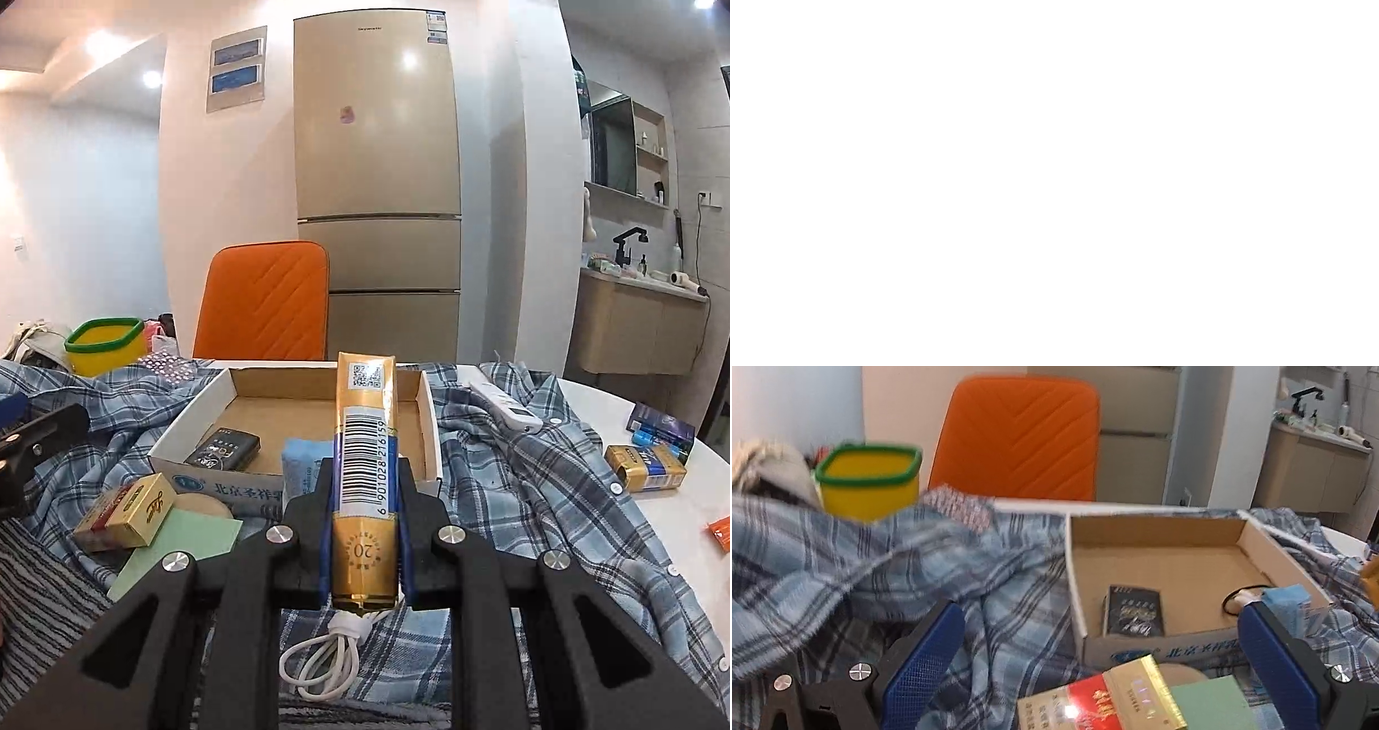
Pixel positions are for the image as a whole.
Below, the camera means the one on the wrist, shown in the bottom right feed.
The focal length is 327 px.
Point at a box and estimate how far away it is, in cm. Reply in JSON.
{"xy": [1174, 525], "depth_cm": 39.1}
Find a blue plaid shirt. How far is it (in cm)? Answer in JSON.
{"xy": [835, 568], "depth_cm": 13.6}
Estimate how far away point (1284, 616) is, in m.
0.200
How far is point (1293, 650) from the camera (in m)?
0.074
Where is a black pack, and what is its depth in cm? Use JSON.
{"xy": [1134, 610], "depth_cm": 25.7}
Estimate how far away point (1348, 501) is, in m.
1.503
